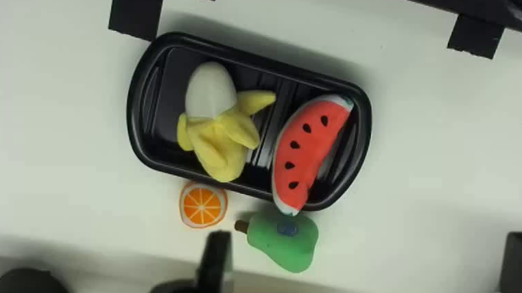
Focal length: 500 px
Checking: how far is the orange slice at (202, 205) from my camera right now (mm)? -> 560 mm
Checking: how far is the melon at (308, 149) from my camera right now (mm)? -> 521 mm
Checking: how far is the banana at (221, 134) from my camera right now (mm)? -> 512 mm
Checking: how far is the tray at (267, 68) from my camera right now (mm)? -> 510 mm
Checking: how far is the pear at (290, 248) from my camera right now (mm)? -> 558 mm
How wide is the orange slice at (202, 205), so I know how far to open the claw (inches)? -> 2.2 in
